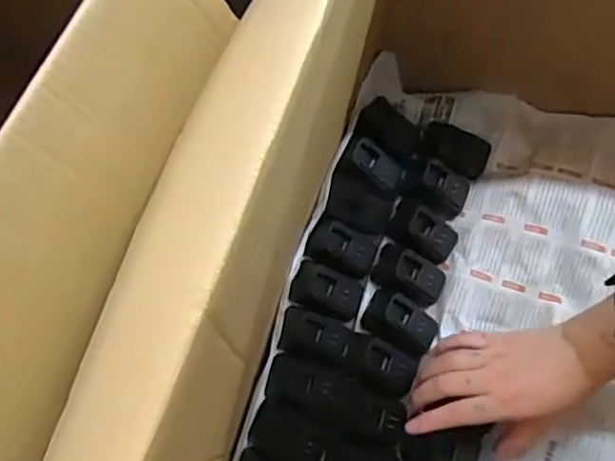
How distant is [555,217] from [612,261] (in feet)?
0.208

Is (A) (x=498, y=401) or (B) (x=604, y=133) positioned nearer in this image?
(A) (x=498, y=401)

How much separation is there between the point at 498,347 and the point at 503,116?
254 millimetres

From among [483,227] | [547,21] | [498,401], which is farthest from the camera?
[483,227]

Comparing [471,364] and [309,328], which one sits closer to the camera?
[471,364]

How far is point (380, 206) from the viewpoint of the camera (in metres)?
0.595

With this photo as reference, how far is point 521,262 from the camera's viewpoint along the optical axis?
58.5cm

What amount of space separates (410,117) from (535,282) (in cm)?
20.9

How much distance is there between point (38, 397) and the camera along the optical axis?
0.470 m

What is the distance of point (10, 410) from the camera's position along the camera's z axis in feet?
1.497

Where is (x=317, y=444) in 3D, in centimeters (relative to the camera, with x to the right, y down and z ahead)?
(0.9, 18.9, 54.2)

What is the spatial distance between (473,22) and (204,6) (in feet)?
0.860

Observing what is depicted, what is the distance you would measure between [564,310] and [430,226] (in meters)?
0.145

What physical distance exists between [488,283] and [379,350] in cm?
13.1

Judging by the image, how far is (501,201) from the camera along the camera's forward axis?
0.601 meters

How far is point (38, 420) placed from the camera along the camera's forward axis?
0.464 m

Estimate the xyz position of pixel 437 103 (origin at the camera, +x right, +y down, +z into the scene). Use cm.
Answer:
(13.4, -13.2, 63.6)

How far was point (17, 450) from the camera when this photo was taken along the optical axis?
0.448m

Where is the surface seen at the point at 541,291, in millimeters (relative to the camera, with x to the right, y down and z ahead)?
(219, 58, 576)

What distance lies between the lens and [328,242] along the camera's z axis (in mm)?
582

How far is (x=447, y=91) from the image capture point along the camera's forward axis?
0.666 m

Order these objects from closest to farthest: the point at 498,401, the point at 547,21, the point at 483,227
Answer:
the point at 498,401 → the point at 547,21 → the point at 483,227
